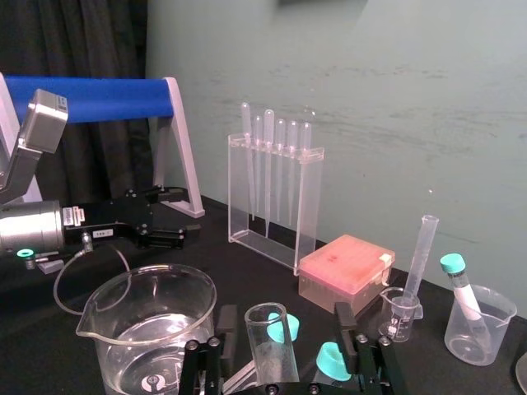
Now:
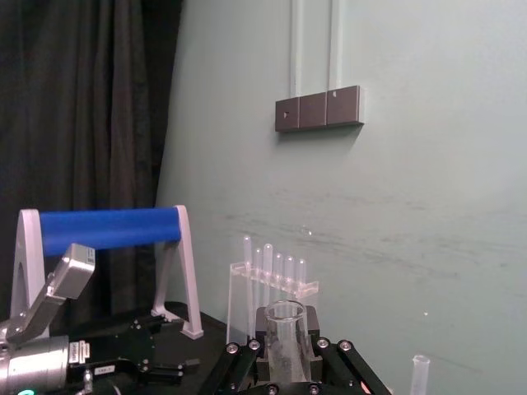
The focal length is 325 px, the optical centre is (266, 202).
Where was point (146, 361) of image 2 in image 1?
[144, 225]
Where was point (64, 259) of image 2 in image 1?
[30, 106]
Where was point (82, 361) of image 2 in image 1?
[78, 224]
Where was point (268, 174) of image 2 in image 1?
[268, 47]
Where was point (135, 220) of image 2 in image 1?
[119, 90]
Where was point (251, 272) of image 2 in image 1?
[251, 143]
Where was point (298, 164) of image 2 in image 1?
[302, 33]
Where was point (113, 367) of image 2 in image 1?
[111, 231]
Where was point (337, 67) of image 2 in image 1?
out of view
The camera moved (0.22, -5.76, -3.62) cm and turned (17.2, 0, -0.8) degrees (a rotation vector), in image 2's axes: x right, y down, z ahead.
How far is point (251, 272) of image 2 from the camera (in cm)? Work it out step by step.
Same point in image 1: (251, 143)
Lens distortion: small
Corrected for the turn = (251, 143) rotated by (-17.2, 0, 0.8) degrees = (251, 241)
Parallax in y = 241 − 272 = -31 px
Pixels from centre = 241 − 202 = 39 px
Depth = (focal length × move down − pixels from centre × move ahead) / parallax = (325 × (-5.76) − 39 × (-3.62)) / (-31) = (-1872 − (-141.18)) / (-31) = -1730.82 / (-31) = 55.8 cm
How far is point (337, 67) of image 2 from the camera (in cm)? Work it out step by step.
Same point in image 1: out of view, so can't triangulate
Depth by eye ≈ 84.3 cm
